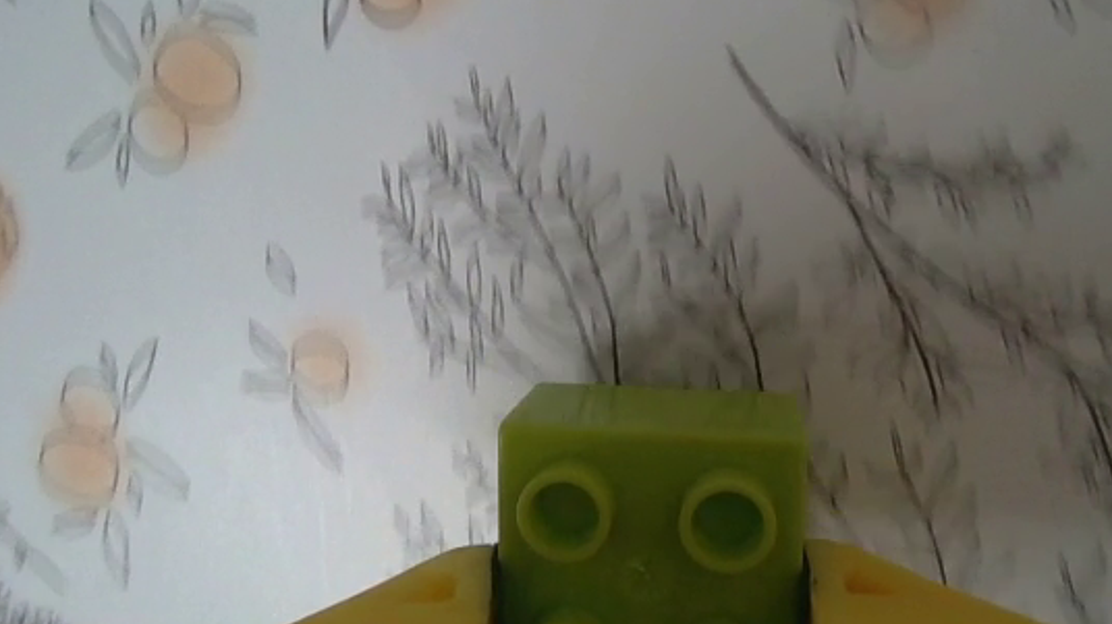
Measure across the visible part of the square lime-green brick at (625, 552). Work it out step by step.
True size ≈ 3.1 cm
Opposite edges: (501, 547), (802, 560)
Size in pixels = sqrt((802 - 501)^2 + (560 - 547)^2) = 301 px
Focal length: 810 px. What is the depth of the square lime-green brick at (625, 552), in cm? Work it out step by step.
Depth = focal length * true size / size in pixels = 810 * 3.1 / 301 = 8.3 cm
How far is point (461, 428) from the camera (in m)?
0.11
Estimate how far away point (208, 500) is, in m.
0.12
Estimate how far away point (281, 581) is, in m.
0.12
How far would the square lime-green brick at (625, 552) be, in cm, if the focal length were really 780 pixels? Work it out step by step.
Depth = focal length * true size / size in pixels = 780 * 3.1 / 301 = 8.0 cm
